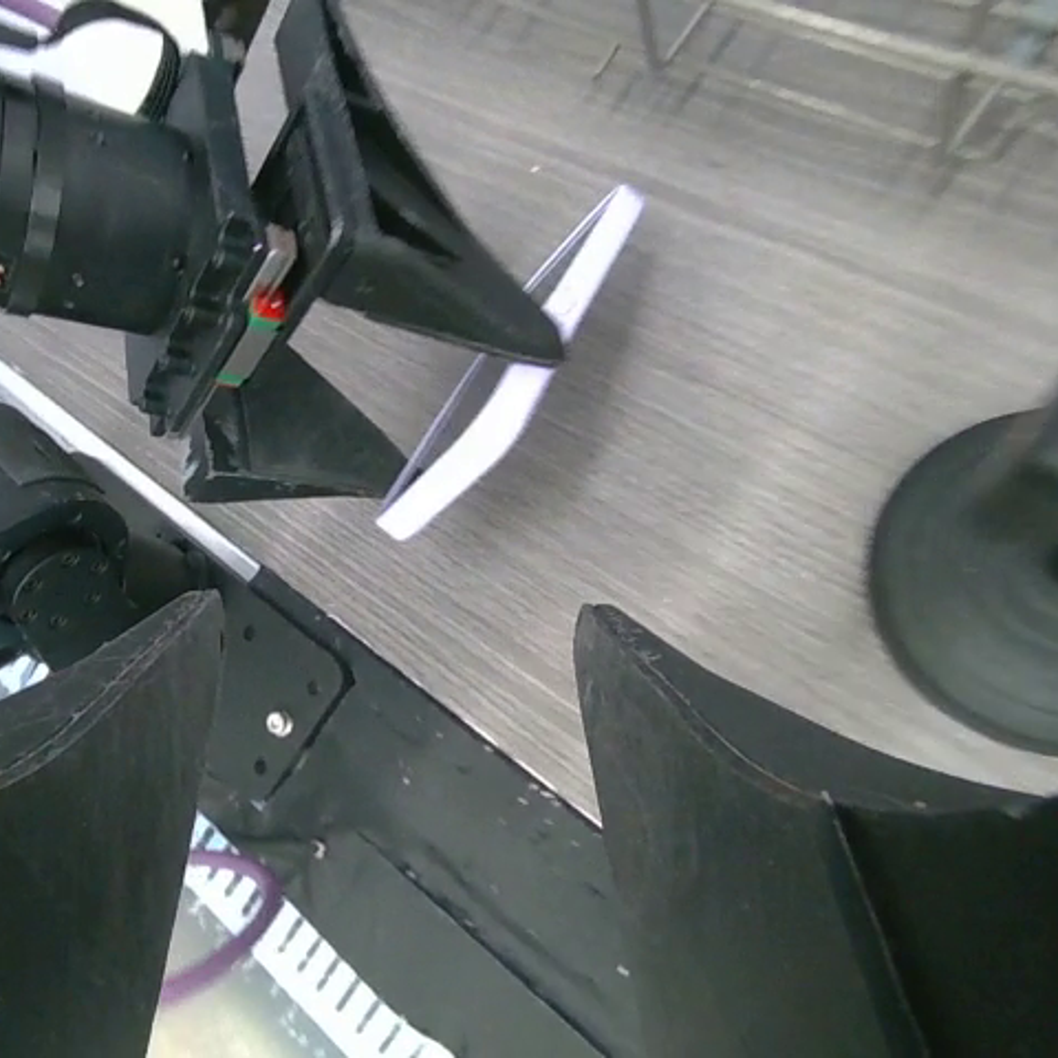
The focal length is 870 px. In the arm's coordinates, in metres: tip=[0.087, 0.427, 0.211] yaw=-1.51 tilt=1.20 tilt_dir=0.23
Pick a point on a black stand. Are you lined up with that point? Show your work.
Black stand: at (992, 538)
Going straight down, the gripper lands at: (612, 716)
Error right in the picture ≈ 0.126 m
Error up in the picture ≈ 0.050 m
Picture right, in the arm's axes = (cos(yaw), sin(yaw)) = (cos(-1.51), sin(-1.51)) = (0.061, -0.998)
Picture up, in the arm's axes = (-sin(yaw), cos(yaw)) = (0.998, 0.061)
Move = error right × picture right + error up × picture up = 0.126 × (0.061, -0.998) + 0.050 × (0.998, 0.061) = (0.058, -0.123) m
New position = tip + move = (0.087, 0.427) + (0.058, -0.123) = (0.145, 0.304) m
Length of the move = √(0.058² + (-0.123)²) = 0.136 m
Lined up (within 0.02 m)? 0.136 ≥ 0.02, so no
